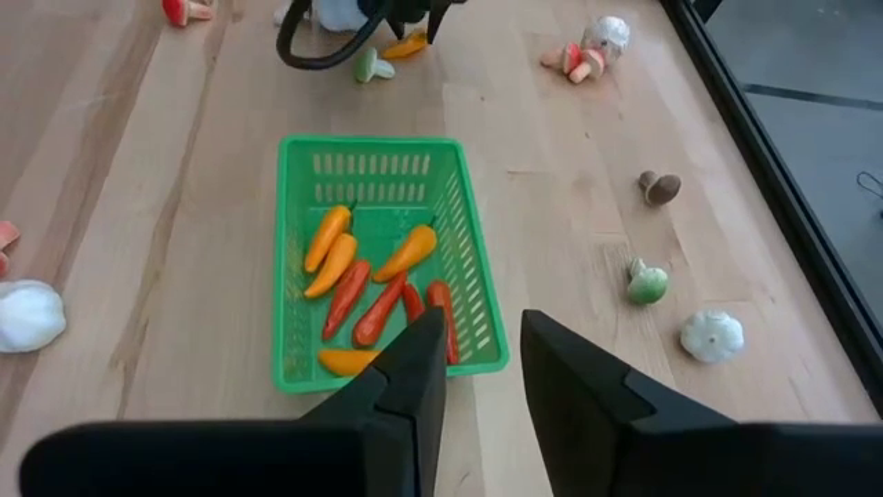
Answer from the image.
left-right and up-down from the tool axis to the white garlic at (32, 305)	left: 21.7cm; down: 4.7cm
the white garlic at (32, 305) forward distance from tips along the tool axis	10.2cm
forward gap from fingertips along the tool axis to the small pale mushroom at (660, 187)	26.3cm
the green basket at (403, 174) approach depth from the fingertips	20.5cm
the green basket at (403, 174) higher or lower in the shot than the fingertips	higher
